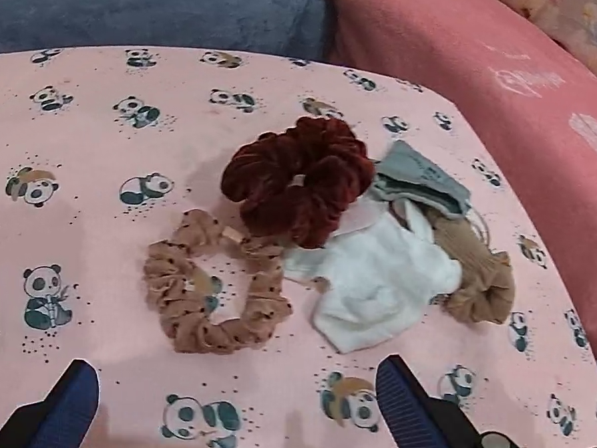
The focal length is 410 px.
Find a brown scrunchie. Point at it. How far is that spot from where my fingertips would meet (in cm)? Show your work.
Where the fingertips would meet: at (237, 358), depth ≈ 13.1 cm
Brown scrunchie: at (320, 149), depth ≈ 21.4 cm
Ahead = object depth − fingertip depth = 21.4 − 13.1 = 8.3 cm
Right of the fingertips ≈ 4.4 cm
Down from the fingertips ≈ -8.9 cm
Straight-line distance = √(ahead² + right² + down²) = √(8.3² + 4.4² + (-8.9)²) = 12.9 cm
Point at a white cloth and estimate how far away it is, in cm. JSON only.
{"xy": [382, 273], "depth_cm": 21.8}
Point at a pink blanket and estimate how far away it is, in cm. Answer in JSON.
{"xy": [546, 140], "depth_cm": 35.2}
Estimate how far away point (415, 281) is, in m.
0.209
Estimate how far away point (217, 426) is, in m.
0.171
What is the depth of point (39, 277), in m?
0.191
